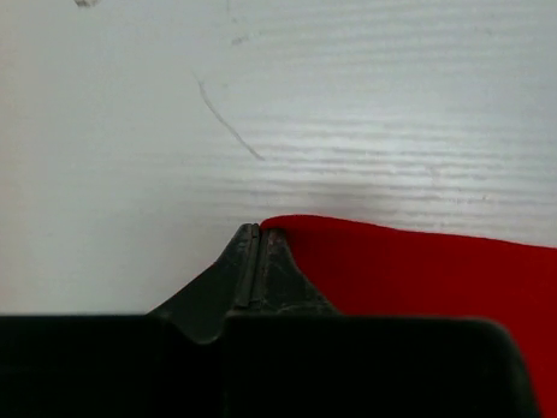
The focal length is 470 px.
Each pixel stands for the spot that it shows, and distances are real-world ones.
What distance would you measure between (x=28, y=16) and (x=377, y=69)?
14.4cm

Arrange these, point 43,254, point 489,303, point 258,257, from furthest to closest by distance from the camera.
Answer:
point 43,254
point 489,303
point 258,257

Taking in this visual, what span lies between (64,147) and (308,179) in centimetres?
9.9

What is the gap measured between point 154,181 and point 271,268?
0.093m

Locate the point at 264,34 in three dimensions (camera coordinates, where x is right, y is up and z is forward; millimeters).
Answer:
(-6, 67, 178)

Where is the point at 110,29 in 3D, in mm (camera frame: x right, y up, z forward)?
(-68, 72, 186)

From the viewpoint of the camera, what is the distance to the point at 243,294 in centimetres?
9.1

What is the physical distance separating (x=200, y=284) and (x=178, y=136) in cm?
9.8

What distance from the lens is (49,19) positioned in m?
0.189

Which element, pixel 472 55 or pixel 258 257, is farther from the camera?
pixel 472 55

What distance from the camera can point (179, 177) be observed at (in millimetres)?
182

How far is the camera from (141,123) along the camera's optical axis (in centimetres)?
18.4

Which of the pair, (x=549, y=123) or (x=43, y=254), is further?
(x=43, y=254)

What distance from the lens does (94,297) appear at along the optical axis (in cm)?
18.6

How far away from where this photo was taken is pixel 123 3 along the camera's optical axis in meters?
0.185

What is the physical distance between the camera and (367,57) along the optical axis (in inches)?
6.82

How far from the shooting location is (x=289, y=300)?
0.288 feet

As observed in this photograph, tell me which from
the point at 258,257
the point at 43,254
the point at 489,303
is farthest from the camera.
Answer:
the point at 43,254

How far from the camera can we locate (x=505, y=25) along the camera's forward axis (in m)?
0.167

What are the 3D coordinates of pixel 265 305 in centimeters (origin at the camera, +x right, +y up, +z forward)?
(-0.2, -1.7, 8.5)

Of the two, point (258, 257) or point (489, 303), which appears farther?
point (489, 303)

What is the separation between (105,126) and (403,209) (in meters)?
0.120

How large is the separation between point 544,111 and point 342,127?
0.072 metres
